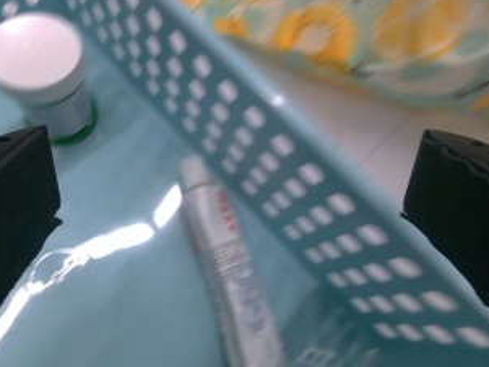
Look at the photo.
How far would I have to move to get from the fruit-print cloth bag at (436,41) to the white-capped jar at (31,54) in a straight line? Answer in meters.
It comes to 0.183 meters.
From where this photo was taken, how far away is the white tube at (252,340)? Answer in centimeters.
Approximately 15.5 centimeters.
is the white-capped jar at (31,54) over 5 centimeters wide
no
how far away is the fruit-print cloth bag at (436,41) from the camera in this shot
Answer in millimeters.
I'd say 163 millimeters.
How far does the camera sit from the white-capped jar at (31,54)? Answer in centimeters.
The depth is 15.0 centimeters.
